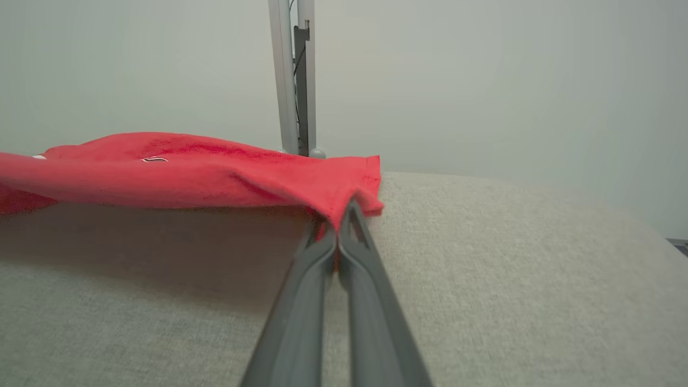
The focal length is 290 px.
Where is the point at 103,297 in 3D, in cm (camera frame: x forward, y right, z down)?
(16.9, -15.0, 6.4)

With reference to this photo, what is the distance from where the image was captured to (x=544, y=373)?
144mm

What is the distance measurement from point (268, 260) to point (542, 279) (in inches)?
7.82

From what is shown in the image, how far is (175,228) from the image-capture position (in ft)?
0.752

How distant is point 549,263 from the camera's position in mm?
217

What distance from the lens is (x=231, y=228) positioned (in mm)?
231

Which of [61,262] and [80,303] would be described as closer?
[80,303]

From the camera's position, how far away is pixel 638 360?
15.2 cm

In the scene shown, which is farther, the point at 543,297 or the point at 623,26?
the point at 623,26

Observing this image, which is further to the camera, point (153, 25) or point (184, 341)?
point (153, 25)

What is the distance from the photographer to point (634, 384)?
0.460 feet

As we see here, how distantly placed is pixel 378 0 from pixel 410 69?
0.413 ft

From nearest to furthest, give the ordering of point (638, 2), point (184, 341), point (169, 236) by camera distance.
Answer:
1. point (184, 341)
2. point (169, 236)
3. point (638, 2)

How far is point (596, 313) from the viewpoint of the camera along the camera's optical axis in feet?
0.585

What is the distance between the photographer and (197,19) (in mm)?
540

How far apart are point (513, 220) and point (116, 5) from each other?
74.8 centimetres

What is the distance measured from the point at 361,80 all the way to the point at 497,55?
0.813 ft

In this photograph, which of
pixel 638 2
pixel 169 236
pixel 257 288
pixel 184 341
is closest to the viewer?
pixel 184 341

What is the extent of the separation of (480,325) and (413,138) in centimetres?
49.8

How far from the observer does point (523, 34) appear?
50.6cm

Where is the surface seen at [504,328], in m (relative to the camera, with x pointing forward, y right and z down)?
(0.166, 0.096, 0.081)

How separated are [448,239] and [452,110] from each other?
1.390 feet

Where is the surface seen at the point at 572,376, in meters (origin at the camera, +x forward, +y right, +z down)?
(0.143, 0.124, 0.099)
